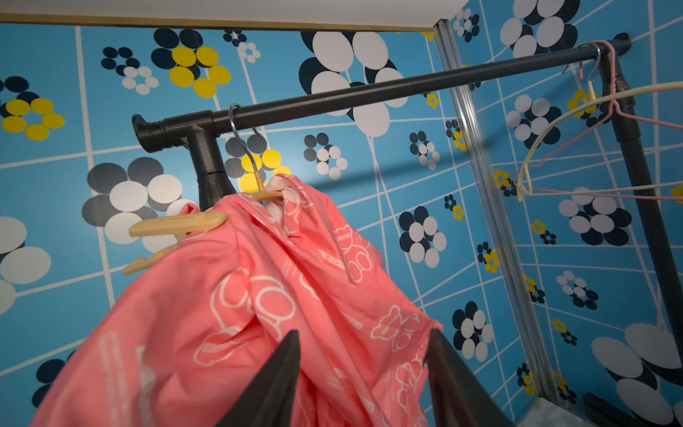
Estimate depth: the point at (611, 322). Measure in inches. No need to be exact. It's 19 inches away.
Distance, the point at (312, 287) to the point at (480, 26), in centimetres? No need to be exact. Best guess: 68 centimetres.
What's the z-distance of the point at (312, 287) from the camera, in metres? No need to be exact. Its depth is about 0.20 metres.
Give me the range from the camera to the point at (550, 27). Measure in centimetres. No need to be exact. 44 centimetres.
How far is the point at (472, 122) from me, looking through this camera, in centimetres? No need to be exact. Somewhere near 62 centimetres.
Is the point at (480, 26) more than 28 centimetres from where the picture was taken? yes
